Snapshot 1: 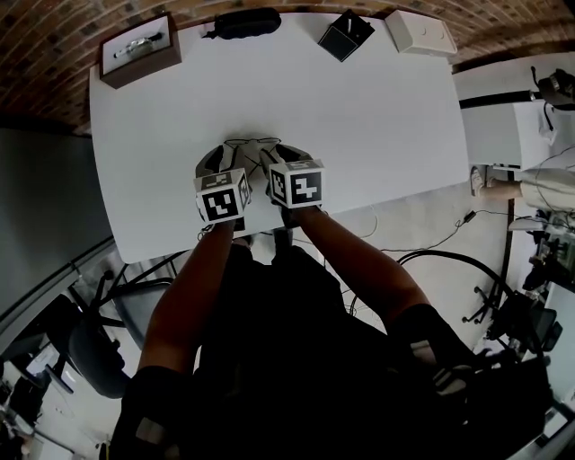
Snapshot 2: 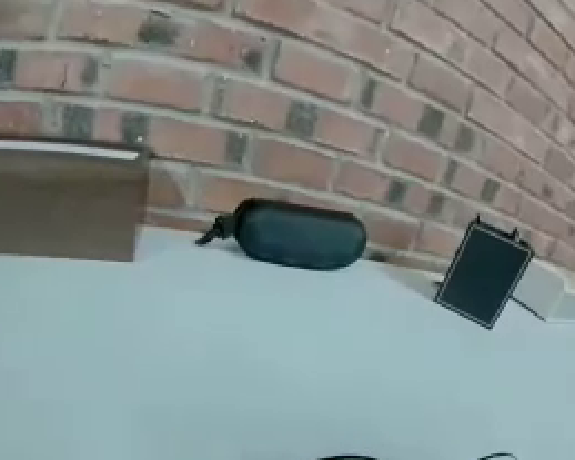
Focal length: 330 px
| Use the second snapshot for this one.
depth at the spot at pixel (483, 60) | 0.476 m |
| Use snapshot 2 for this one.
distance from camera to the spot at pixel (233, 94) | 0.408 m |
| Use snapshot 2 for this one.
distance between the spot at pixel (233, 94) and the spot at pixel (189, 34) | 0.084 m |
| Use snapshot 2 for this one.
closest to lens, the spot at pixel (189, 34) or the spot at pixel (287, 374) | the spot at pixel (287, 374) |
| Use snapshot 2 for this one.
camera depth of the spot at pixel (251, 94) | 0.413 m |
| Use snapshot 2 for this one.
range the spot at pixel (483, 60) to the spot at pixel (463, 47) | 0.046 m |
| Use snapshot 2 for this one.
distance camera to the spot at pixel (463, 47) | 0.461 m |
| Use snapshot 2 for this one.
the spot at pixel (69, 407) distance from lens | 0.143 m |
